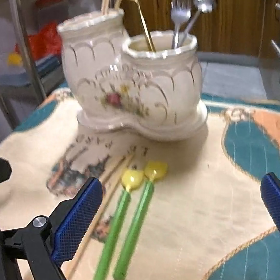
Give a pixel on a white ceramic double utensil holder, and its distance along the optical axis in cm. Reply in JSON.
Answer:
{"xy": [136, 88], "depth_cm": 20.3}

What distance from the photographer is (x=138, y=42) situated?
0.720 feet

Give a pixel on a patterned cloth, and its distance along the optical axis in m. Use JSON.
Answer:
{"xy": [215, 217], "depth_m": 0.172}

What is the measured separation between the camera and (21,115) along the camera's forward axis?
91.1 cm

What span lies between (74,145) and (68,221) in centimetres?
21.3

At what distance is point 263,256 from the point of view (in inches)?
5.14

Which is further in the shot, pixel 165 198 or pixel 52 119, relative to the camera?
pixel 52 119

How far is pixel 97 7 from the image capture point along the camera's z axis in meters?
1.255

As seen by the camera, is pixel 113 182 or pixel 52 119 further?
pixel 52 119

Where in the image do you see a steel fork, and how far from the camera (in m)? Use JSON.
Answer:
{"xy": [180, 16], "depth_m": 0.196}

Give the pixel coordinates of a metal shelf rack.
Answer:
(16,6)

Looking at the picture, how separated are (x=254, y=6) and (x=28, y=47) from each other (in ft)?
4.857

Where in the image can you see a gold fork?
[143, 16]

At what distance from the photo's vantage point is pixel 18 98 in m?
0.865

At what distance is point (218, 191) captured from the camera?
0.192 m

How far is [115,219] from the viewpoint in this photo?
0.621 ft

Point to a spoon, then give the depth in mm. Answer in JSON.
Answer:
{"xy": [203, 3], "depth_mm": 186}

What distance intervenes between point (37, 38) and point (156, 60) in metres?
0.717

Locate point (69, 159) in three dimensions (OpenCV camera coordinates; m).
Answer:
(-0.096, 0.028, 0.261)

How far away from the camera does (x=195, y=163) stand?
22.5cm

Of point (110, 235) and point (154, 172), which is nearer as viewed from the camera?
point (110, 235)

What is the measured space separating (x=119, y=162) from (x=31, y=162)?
136 millimetres

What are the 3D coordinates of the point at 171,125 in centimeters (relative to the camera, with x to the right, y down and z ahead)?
(3.6, -1.7, 23.0)
